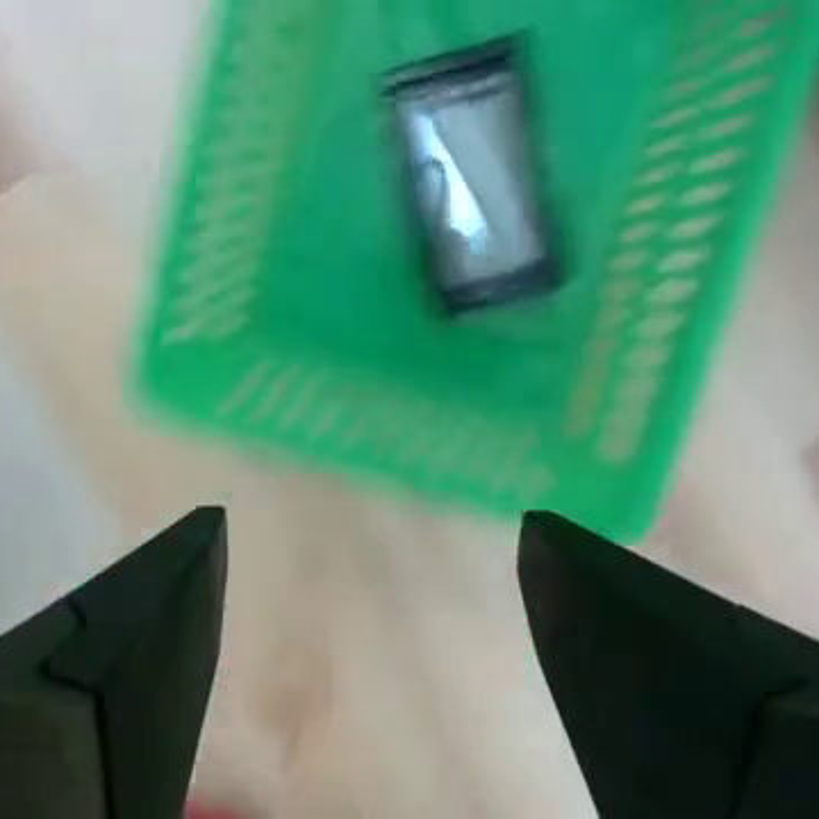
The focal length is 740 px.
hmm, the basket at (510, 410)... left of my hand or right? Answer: That's right.
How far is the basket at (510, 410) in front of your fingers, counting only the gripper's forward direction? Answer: Roughly 9.1 cm ahead of the tips.
